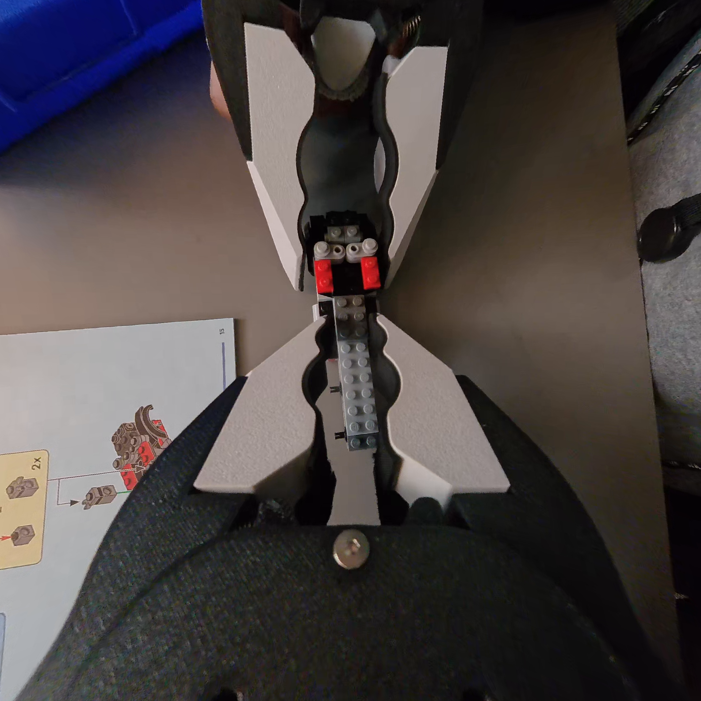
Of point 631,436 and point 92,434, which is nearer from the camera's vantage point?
point 92,434

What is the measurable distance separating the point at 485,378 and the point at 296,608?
160 mm

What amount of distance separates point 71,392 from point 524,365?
0.251 m

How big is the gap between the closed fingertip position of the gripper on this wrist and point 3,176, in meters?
0.216

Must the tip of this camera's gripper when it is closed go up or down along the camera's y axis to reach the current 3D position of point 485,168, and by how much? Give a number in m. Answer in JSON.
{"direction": "up", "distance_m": 0.108}

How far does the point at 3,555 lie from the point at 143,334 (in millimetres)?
117

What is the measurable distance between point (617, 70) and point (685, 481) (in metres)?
0.304

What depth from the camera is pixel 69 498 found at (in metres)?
0.143

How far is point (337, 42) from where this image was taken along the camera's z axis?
0.123 m

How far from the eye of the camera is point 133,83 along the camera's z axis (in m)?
0.186

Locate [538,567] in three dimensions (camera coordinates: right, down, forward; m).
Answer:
(0.033, 0.038, 0.051)

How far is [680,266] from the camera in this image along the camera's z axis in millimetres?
172

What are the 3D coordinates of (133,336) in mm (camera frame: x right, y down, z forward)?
(-117, -7, 159)

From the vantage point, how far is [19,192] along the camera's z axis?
167 millimetres

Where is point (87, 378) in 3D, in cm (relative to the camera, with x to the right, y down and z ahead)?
(-13.7, 1.5, 15.3)

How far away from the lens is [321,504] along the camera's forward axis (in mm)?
155

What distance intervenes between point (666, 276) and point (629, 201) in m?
0.065

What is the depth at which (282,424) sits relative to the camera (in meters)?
0.078

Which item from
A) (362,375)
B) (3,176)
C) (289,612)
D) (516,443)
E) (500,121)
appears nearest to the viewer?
(289,612)

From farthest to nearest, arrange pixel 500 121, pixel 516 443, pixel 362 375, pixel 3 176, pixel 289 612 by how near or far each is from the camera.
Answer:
1. pixel 500 121
2. pixel 3 176
3. pixel 362 375
4. pixel 516 443
5. pixel 289 612

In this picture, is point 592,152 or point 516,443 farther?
point 592,152

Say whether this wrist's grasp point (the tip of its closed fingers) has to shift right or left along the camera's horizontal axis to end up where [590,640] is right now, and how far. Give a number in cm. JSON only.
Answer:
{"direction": "right", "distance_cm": 3.3}

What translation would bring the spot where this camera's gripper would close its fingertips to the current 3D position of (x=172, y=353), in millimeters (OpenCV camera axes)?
(-97, 18, 7)

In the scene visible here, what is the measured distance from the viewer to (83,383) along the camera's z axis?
15.3 centimetres

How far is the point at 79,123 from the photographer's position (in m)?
0.178

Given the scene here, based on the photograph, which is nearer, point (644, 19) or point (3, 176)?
point (3, 176)

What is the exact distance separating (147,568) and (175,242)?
17.0cm
